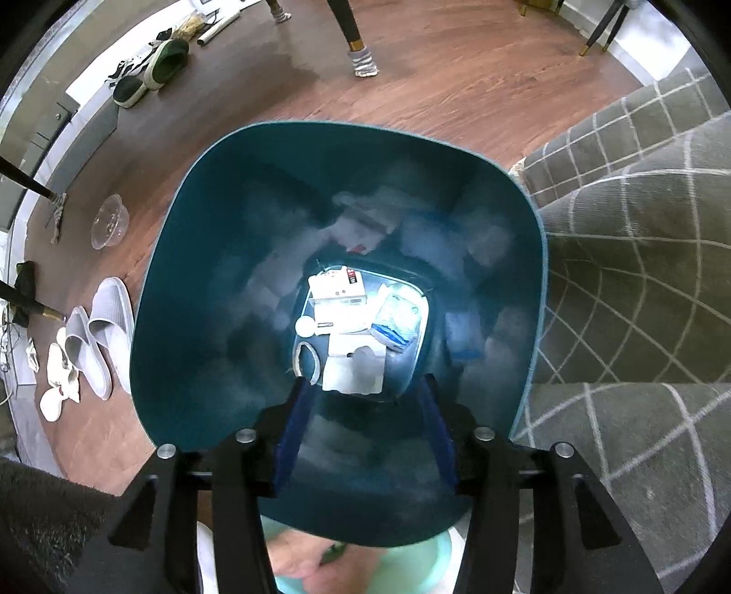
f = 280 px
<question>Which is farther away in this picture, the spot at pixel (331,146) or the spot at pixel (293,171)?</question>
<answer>spot at pixel (293,171)</answer>
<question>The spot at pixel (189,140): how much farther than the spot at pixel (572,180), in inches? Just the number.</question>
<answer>11.3</answer>
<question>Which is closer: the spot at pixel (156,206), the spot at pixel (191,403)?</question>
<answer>spot at pixel (191,403)</answer>
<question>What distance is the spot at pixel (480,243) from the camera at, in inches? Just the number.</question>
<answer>7.4</answer>
